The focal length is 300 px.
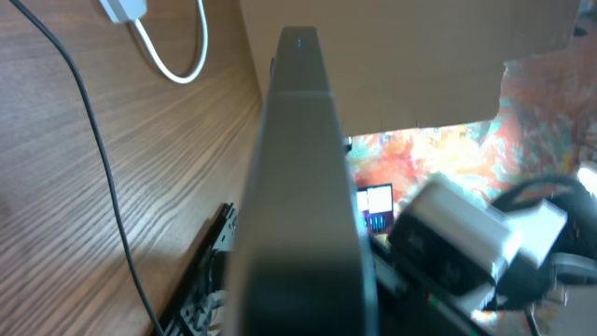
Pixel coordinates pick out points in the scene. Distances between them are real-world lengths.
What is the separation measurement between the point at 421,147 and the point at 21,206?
7.554 ft

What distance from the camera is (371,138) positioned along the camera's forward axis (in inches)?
89.52

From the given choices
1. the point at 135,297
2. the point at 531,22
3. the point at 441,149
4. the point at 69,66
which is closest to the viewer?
the point at 69,66

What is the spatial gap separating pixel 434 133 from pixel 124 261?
7.276ft

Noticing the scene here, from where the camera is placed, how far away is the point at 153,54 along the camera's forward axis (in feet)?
1.338

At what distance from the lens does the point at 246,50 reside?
791mm

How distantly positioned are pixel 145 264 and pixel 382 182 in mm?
2190

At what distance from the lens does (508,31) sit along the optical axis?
2.356 ft

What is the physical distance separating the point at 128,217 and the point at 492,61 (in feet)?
2.824

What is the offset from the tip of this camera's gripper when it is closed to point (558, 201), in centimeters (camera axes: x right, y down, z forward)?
(15.6, -1.5, 8.4)

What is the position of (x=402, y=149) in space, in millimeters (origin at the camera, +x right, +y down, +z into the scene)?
(777, -145, 2272)

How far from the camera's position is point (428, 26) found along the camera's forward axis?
28.99 inches

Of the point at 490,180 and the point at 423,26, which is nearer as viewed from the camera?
the point at 423,26

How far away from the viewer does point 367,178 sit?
2.404 metres

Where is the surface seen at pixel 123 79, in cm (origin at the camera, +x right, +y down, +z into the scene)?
(-21.5, -10.9, 36.8)

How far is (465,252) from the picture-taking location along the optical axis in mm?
124

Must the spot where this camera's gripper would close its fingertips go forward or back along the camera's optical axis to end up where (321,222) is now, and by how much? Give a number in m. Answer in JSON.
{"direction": "back", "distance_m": 0.047}

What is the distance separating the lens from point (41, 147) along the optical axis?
0.878ft

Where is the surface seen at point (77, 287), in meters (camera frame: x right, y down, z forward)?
(-0.214, 0.115, 0.290)

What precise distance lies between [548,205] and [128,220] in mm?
398

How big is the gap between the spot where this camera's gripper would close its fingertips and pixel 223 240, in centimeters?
47.7

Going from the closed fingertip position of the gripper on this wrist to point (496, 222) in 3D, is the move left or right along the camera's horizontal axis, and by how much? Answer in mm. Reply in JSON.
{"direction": "right", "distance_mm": 78}

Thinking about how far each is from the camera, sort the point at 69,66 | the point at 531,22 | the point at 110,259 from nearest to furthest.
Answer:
1. the point at 69,66
2. the point at 110,259
3. the point at 531,22

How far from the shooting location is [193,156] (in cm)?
50.9

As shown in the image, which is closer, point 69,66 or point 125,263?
point 69,66

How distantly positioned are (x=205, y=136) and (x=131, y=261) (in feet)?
0.856
